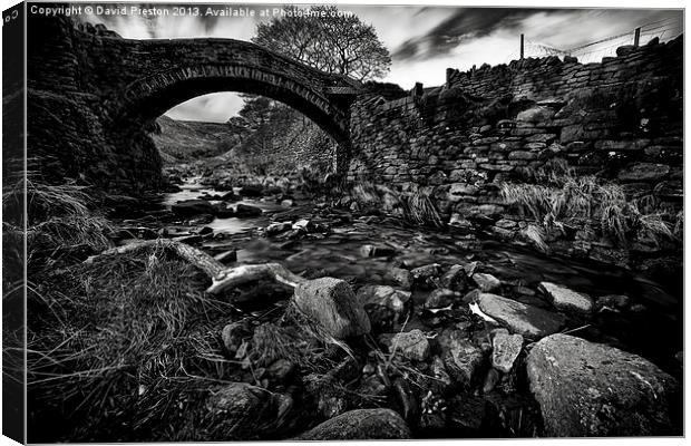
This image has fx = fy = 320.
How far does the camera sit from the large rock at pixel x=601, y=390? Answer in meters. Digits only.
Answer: 1.58
